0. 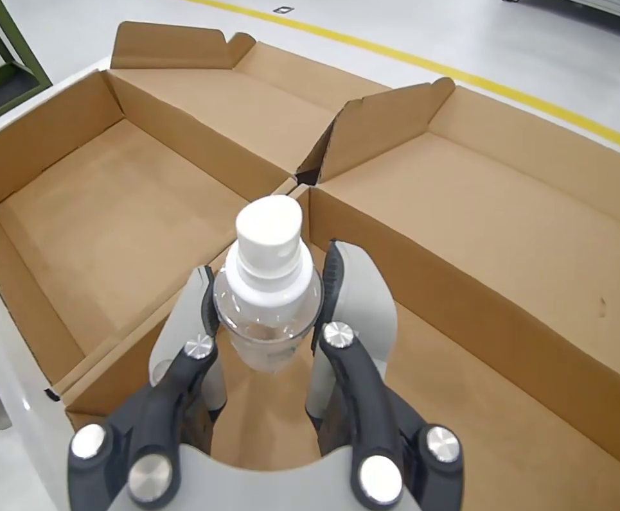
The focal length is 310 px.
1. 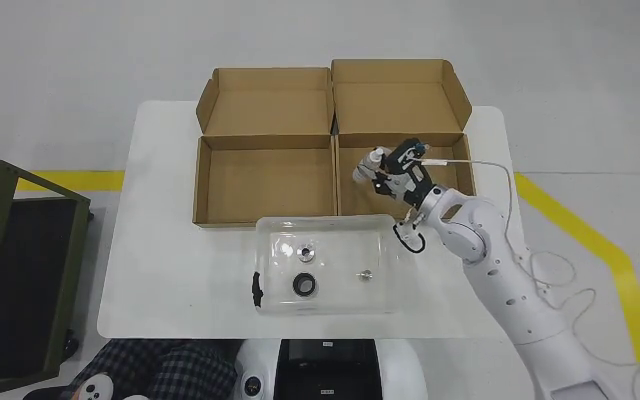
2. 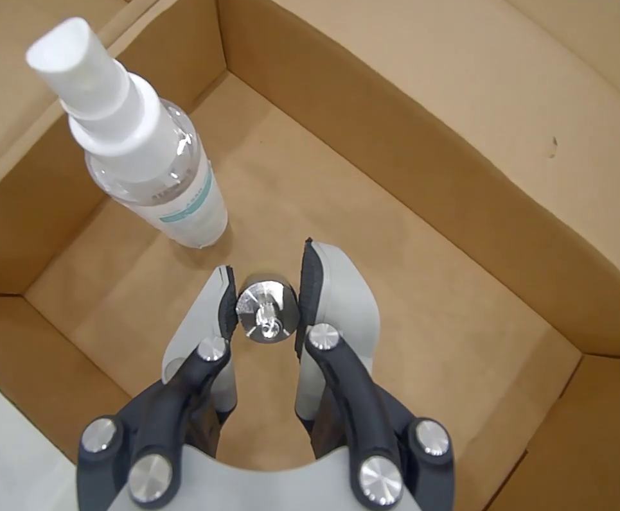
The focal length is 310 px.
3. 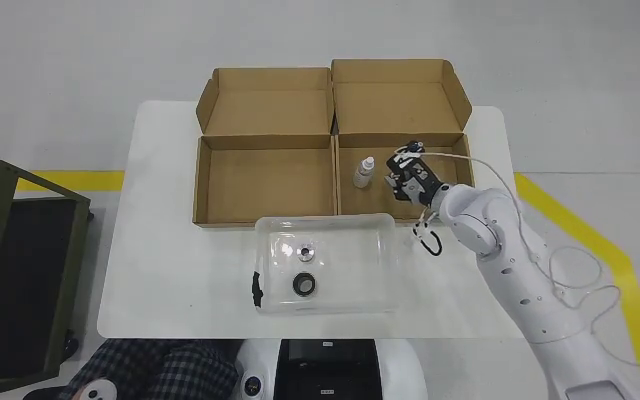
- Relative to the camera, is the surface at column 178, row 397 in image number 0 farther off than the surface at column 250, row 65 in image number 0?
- No.
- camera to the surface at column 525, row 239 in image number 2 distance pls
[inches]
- 6.6 inches or so.
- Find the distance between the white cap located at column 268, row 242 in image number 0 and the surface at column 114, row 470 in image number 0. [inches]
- Straight line: 2.4 inches.
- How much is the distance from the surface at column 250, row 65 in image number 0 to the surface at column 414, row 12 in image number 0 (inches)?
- Around 80.0 inches, point to point.
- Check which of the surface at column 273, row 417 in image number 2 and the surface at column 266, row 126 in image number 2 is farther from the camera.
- The surface at column 266, row 126 in image number 2 sits farther back.
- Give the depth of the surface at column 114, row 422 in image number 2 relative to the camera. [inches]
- 2.6 inches.
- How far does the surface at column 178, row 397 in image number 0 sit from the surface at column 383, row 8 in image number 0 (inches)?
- Best guess: 99.8 inches.
